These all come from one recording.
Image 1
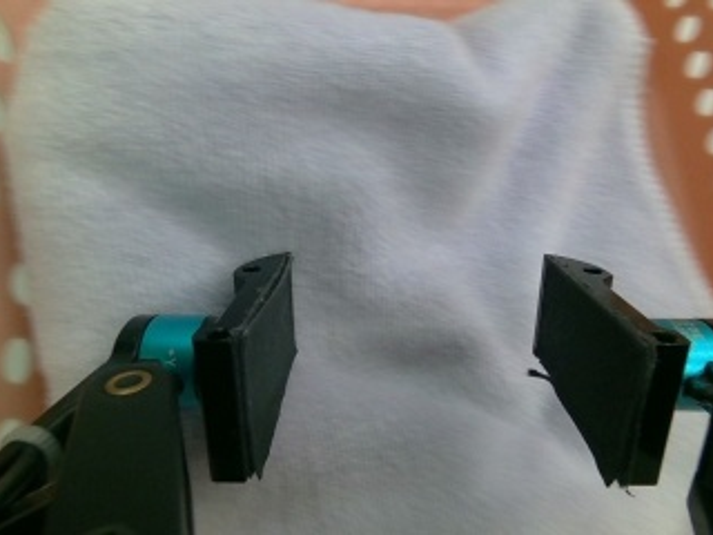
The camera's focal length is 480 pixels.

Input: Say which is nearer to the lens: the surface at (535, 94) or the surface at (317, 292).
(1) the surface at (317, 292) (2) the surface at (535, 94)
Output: (1)
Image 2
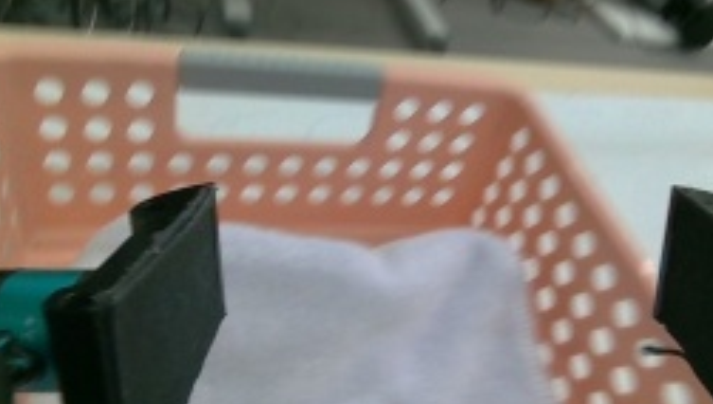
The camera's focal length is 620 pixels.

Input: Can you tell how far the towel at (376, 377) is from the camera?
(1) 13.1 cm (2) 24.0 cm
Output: (2)
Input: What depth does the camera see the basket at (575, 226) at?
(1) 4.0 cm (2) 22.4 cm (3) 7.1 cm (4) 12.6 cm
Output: (2)
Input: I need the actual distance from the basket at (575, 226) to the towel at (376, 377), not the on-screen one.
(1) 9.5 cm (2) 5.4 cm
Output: (1)
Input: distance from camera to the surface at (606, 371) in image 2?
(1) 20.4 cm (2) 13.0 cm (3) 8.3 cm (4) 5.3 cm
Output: (1)
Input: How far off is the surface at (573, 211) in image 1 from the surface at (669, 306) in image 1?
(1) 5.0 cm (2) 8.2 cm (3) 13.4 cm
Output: (1)
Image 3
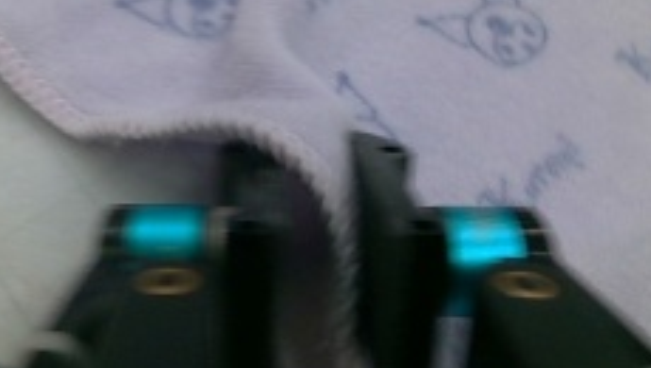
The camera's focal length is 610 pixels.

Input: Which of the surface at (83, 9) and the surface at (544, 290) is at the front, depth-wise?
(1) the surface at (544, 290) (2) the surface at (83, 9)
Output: (1)
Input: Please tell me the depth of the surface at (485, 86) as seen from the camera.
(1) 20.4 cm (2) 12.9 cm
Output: (2)
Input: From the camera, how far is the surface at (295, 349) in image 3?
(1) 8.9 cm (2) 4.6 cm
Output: (1)
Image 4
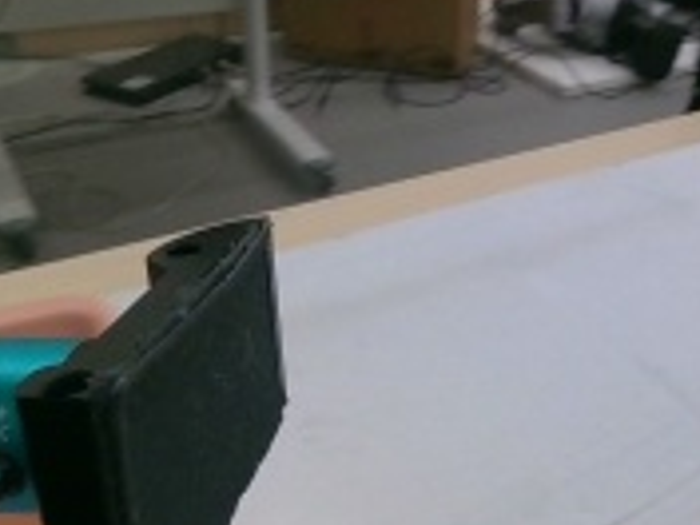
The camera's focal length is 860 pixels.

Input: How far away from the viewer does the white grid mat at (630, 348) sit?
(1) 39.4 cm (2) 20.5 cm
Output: (1)
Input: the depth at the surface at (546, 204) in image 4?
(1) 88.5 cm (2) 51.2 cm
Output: (2)
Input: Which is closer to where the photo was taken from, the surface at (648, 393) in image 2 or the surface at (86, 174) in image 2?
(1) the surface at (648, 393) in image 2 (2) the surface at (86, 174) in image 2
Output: (1)
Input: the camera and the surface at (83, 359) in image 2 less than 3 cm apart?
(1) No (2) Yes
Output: (1)
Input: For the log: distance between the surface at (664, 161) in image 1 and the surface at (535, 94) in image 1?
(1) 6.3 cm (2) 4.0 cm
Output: (1)
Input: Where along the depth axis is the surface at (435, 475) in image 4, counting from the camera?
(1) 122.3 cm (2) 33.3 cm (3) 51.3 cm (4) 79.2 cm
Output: (2)
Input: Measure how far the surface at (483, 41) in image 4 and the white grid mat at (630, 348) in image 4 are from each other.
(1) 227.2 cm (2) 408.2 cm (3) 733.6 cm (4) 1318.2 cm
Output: (1)
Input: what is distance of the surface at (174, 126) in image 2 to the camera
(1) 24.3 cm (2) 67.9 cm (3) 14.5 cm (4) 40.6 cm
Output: (1)
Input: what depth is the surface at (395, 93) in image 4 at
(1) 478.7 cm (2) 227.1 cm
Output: (2)
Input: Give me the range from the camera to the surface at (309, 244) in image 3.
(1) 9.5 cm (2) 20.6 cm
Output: (1)
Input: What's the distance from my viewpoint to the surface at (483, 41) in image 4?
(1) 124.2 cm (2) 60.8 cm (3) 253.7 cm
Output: (3)
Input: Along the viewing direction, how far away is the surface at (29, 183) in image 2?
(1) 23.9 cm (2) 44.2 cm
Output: (1)
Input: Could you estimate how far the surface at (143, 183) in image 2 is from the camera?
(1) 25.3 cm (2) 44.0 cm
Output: (1)
